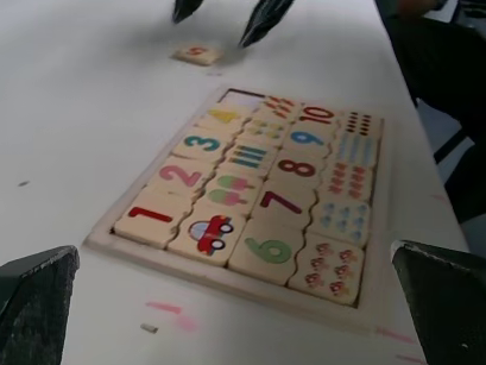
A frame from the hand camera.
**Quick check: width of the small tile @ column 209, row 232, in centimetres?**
2.7 centimetres wide.

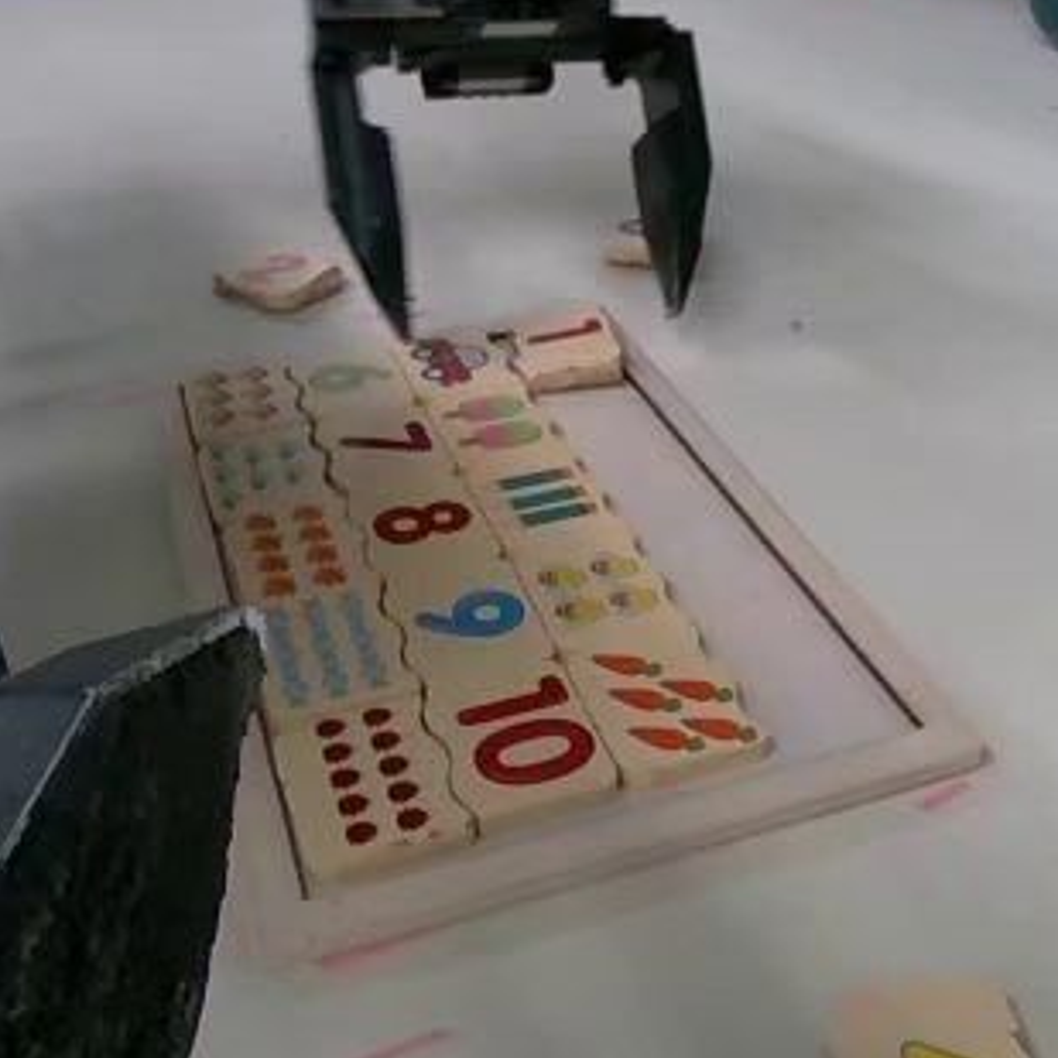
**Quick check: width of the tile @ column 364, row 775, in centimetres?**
2.7 centimetres wide.

